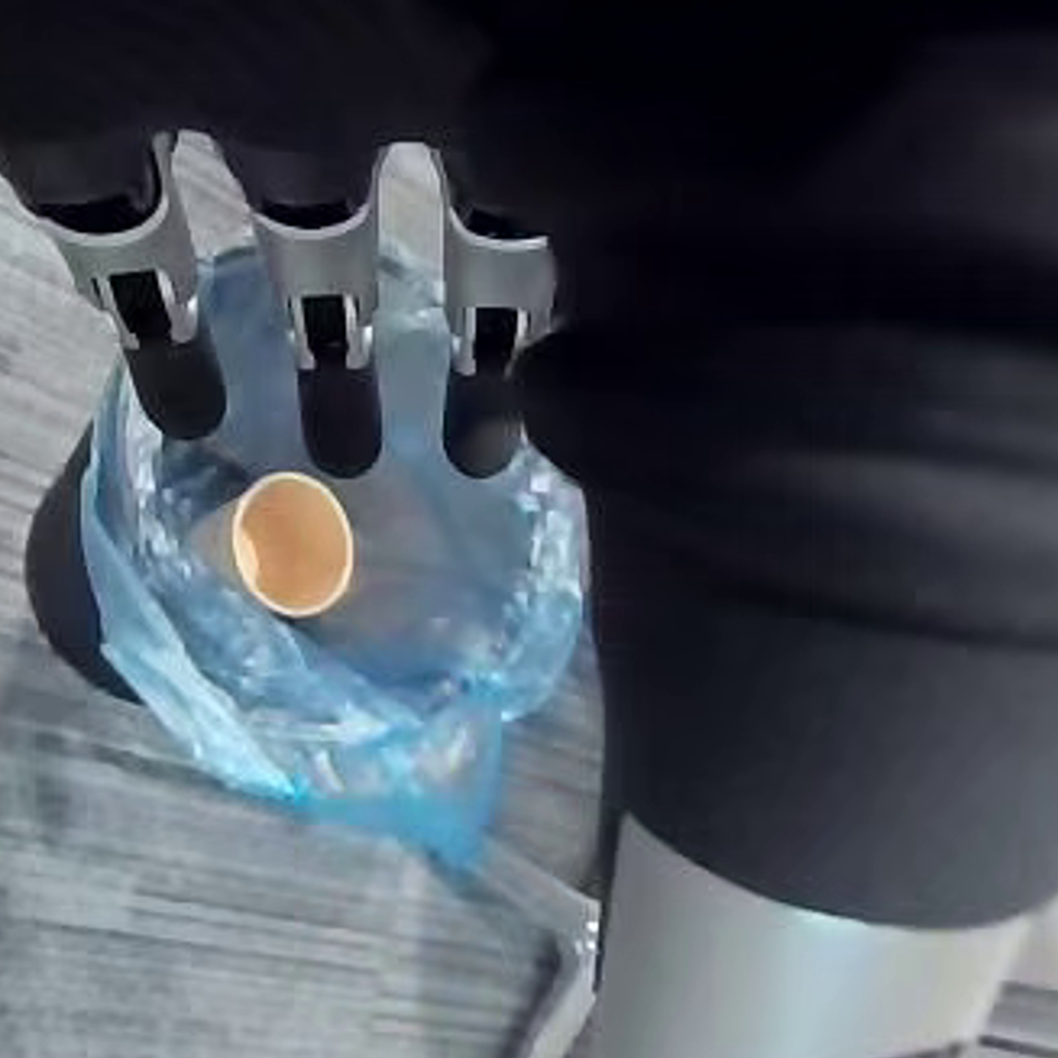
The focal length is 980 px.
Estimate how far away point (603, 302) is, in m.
0.061
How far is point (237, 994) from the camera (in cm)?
64.9
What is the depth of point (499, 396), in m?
0.154
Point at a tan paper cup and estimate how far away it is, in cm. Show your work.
Position in the image: (283, 541)
Endpoints: (240, 499), (338, 597)
Span in pixels = √((338 - 240)² + (597 - 499)²) = 139 px
Physical span ≈ 8.1 cm
Distance = focal length · physical span / span in pixels = 980 · 8.1 / 139 = 57.1 cm
